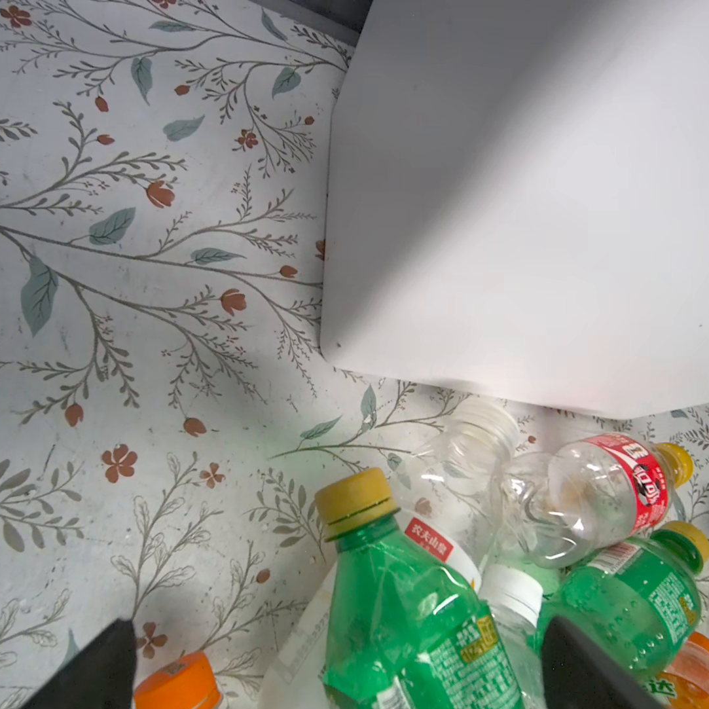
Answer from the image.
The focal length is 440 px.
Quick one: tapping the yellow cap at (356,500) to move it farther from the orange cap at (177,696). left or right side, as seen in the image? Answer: Left.
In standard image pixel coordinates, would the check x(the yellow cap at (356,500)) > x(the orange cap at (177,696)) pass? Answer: Yes.
